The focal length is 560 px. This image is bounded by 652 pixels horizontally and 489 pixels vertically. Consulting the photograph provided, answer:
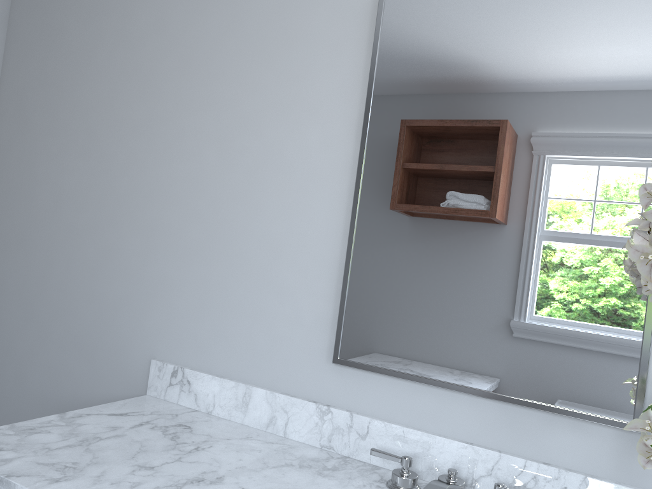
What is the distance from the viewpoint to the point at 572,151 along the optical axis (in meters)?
1.22

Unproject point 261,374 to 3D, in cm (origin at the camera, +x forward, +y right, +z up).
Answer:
(157, -18, -36)

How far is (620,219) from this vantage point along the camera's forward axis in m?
1.17

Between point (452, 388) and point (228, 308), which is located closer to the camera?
point (452, 388)

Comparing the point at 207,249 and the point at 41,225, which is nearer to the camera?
the point at 207,249

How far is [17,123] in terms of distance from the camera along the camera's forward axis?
7.08ft

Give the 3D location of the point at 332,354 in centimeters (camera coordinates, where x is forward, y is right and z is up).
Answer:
(148, 2, -29)

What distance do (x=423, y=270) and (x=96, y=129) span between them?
4.19 ft

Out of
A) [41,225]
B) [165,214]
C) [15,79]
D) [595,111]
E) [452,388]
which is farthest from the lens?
[15,79]

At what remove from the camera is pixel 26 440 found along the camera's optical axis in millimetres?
1256

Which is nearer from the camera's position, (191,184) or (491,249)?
(491,249)

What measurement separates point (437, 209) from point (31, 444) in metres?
1.06

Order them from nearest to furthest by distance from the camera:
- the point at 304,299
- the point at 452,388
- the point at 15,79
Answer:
1. the point at 452,388
2. the point at 304,299
3. the point at 15,79

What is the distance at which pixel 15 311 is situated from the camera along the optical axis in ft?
6.81

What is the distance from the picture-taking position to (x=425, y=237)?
1.36 m

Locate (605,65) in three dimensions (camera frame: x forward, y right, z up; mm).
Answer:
(1206, 598, 381)

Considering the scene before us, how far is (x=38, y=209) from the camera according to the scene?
6.77 feet

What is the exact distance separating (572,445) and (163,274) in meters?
1.22

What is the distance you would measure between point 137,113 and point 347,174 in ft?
2.68

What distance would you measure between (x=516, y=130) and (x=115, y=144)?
130 cm

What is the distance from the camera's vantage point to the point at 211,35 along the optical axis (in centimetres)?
175

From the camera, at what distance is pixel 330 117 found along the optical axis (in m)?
1.53

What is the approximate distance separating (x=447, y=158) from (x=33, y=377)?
163 cm
